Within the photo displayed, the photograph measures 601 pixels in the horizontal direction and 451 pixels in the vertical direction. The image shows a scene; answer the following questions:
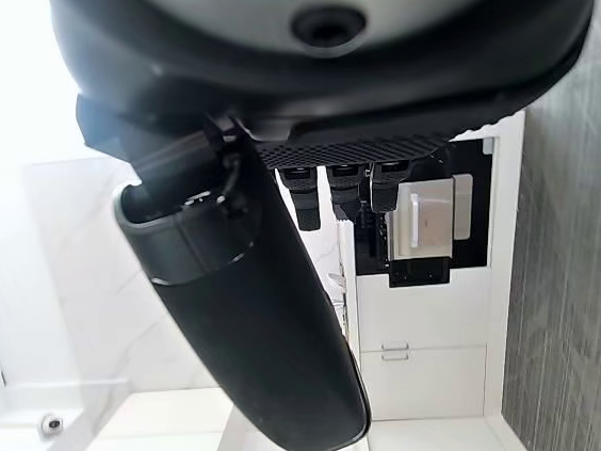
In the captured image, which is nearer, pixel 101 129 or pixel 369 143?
pixel 101 129

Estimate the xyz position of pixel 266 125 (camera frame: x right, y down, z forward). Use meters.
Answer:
(-0.007, -0.020, 0.066)

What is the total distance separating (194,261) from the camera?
7.2 cm

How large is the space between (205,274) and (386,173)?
0.334ft

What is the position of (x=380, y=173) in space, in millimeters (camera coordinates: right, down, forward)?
(37, -24, 149)

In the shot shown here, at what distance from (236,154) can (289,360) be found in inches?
2.32

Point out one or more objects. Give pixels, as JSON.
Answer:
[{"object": "dishwasher", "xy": [424, 221]}]

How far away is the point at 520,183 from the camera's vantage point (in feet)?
4.372

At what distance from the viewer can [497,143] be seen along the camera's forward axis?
51.84 inches

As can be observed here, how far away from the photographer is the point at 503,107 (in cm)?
6.9

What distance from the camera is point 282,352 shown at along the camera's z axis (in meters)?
0.088

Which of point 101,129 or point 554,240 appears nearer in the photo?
point 101,129

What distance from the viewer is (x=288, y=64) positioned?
0.052 metres

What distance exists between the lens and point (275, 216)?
3.16 inches

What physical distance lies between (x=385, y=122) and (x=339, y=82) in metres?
0.017

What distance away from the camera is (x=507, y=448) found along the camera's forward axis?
1.340 metres

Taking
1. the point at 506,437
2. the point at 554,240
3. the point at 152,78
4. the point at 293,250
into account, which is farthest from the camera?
the point at 506,437

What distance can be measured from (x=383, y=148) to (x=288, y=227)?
4.1 cm
